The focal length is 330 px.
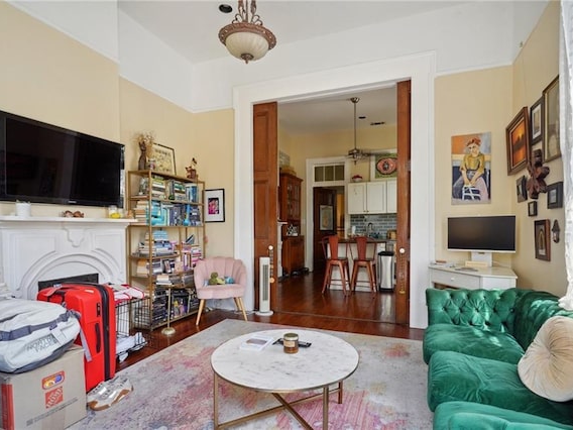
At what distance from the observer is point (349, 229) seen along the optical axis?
302 inches

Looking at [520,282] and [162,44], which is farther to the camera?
[162,44]

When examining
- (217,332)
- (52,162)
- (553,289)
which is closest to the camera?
(553,289)

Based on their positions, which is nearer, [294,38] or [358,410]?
[358,410]

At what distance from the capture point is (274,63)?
4486 mm

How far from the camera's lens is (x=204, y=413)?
2.04 m

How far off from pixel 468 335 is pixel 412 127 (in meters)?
2.43

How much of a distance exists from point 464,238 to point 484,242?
0.62ft

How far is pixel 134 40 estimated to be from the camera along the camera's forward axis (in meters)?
4.02

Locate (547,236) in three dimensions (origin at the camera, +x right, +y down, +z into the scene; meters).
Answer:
(2.03, 0.17, 2.52)

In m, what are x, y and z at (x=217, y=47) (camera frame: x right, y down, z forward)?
(-0.95, -2.31, 4.53)

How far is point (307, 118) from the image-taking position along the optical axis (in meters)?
6.75

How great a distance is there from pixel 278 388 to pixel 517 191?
308cm

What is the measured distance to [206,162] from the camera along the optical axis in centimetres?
490

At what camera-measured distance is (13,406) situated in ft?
5.73

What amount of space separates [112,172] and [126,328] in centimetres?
168

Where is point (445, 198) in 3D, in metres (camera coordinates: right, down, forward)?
(1.81, -0.19, 3.70)

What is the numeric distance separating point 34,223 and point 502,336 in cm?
367

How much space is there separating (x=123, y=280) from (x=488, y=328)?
3498 millimetres

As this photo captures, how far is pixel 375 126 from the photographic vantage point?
7.23 m

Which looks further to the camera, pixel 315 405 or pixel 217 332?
pixel 217 332

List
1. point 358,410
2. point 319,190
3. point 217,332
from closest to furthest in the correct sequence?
point 358,410
point 217,332
point 319,190

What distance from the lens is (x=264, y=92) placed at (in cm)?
451
